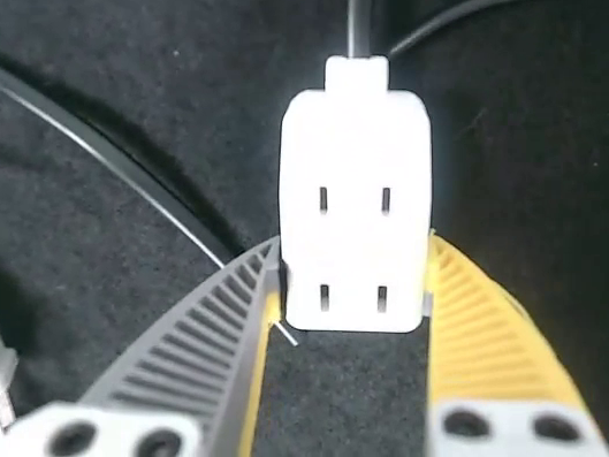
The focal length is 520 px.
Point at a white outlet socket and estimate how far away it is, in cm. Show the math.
Position in the image: (356, 211)
Edge pixels: (355, 59), (355, 330)
Apparent size = 330 - 59 = 271 px
True size ≈ 5.4 cm
Depth = focal length × true size / apparent size = 520 × 5.4 / 271 = 10.4 cm
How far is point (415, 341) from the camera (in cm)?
13.1
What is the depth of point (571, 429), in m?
0.07
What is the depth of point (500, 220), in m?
0.12
